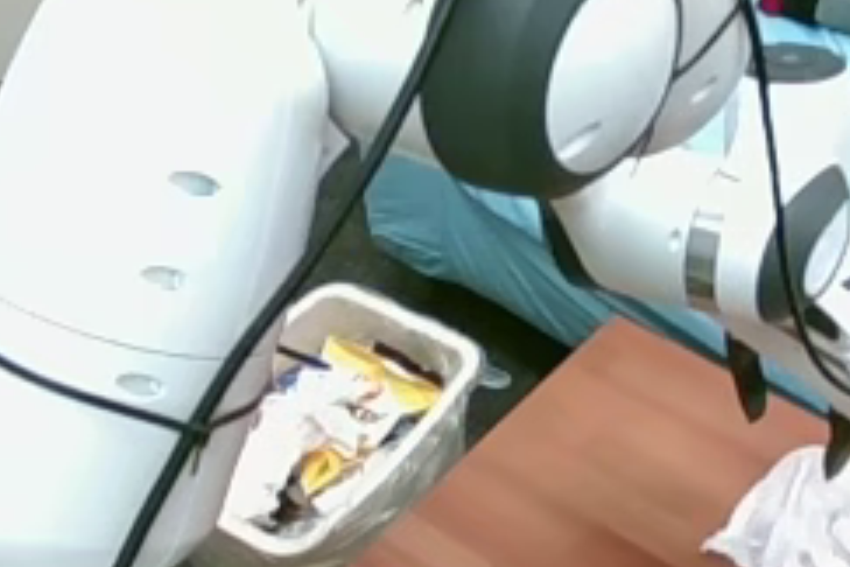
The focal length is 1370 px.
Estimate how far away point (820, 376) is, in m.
0.964
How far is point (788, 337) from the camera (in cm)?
97.4
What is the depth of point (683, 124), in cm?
62.6
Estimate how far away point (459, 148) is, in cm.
45.1
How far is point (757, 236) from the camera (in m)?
0.791
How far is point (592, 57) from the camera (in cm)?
43.3
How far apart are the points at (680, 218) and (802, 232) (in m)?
0.072
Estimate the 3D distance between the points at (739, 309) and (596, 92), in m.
0.398
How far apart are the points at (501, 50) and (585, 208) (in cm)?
40.5
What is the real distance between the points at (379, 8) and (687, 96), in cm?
20.6
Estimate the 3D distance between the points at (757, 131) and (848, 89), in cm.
6.7
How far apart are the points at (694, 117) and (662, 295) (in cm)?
23.1
